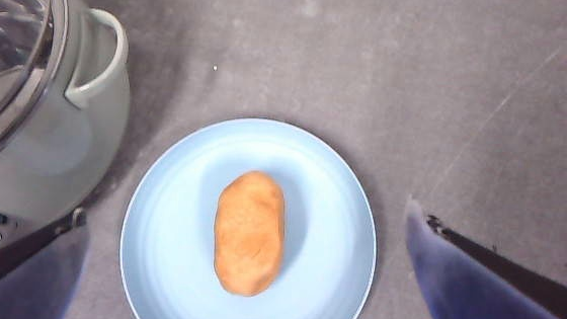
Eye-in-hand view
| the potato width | 4.9 cm |
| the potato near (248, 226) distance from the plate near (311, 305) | 8.6 cm |
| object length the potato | 8.8 cm |
